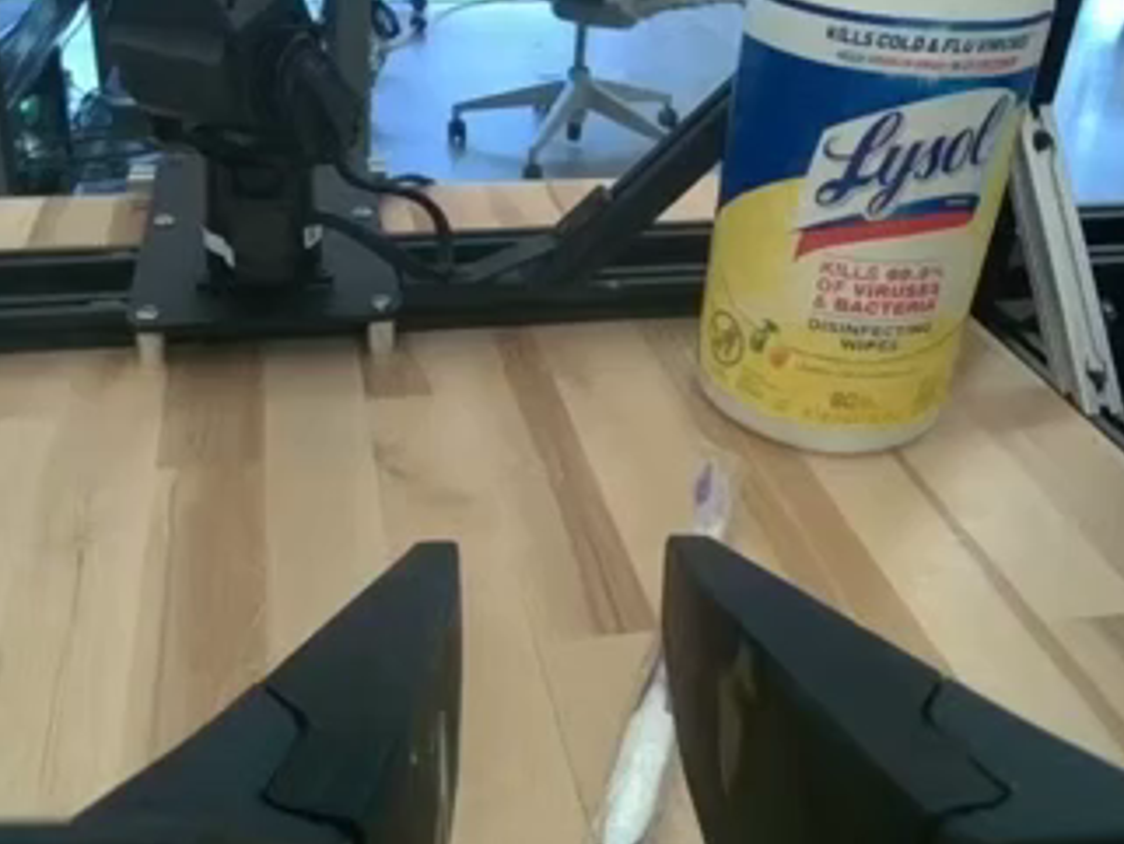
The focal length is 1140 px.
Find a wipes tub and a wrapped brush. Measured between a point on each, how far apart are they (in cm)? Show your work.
Wipes tub: at (884, 162), depth ≈ 40.7 cm
Wrapped brush: at (639, 758), depth ≈ 33.0 cm
Difference across the image ≈ 21.3 cm
Depth difference = 40.7 - 33.0 = 7.7 cm
Distance = √(difference across the image² + depth difference²) = √(21.3² + 7.7²) = 22.6 cm
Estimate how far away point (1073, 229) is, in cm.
53.0
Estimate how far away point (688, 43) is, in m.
3.617
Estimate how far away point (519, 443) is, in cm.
47.7
